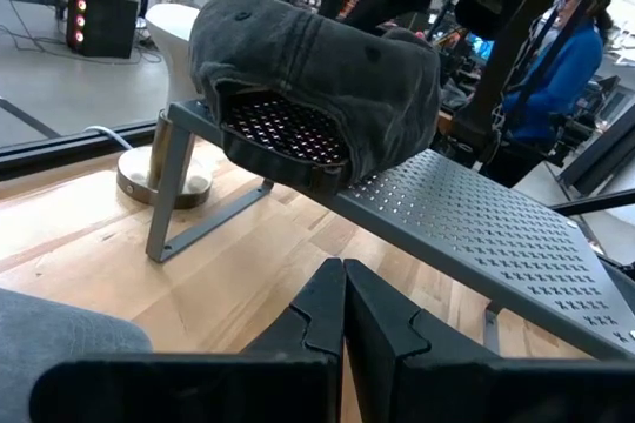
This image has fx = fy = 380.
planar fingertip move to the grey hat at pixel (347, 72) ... 0.6 inches right / 2.3 inches up
